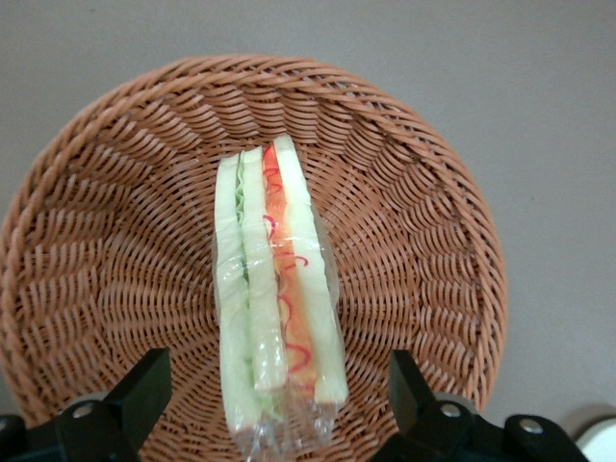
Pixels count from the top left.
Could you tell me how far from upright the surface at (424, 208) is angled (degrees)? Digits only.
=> 31
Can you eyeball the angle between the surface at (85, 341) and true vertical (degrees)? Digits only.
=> 31
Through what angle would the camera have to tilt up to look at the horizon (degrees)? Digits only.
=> 83
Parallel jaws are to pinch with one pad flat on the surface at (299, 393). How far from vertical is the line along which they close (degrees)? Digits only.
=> 16
